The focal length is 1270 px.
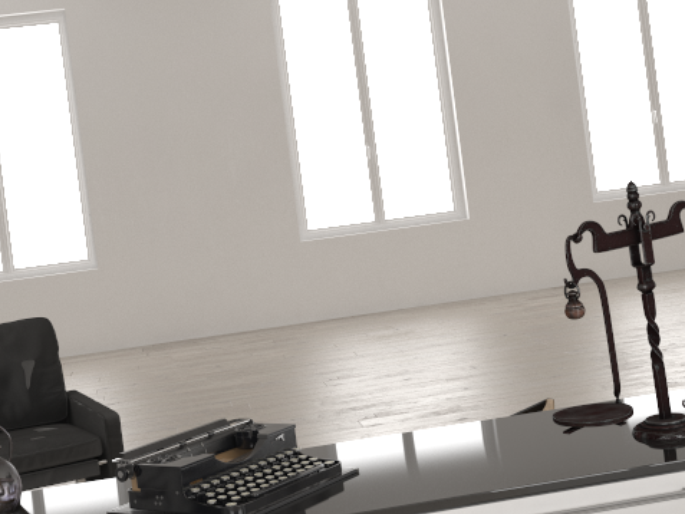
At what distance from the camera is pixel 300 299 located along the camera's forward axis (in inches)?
512

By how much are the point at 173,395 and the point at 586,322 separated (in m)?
3.44

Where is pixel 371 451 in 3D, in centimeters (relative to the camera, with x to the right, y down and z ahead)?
(6, 39, 261)

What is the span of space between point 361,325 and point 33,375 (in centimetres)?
650

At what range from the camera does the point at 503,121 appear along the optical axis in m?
13.2

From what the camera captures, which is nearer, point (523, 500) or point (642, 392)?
point (523, 500)

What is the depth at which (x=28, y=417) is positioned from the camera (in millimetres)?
5833

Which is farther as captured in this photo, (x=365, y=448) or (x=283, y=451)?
(x=365, y=448)

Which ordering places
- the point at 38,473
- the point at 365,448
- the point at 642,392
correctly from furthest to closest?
the point at 642,392 → the point at 38,473 → the point at 365,448

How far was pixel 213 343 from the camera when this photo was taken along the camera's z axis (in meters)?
12.2

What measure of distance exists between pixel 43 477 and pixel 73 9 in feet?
27.0

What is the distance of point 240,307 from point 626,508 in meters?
10.8

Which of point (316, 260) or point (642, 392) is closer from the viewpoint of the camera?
point (642, 392)

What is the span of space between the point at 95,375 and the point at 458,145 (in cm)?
456

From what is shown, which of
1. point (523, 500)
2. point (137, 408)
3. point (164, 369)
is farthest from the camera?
point (164, 369)

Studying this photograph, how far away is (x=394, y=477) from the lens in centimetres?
237

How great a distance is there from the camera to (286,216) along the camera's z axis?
12.9 metres

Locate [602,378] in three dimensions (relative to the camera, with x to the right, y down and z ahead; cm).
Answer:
(160, 74, 791)

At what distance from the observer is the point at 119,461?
233 cm

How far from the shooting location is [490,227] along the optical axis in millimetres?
13243

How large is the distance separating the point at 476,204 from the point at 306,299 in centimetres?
202

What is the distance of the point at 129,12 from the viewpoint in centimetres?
1261

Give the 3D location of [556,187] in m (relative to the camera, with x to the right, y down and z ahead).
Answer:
(2.24, -0.73, 13.32)
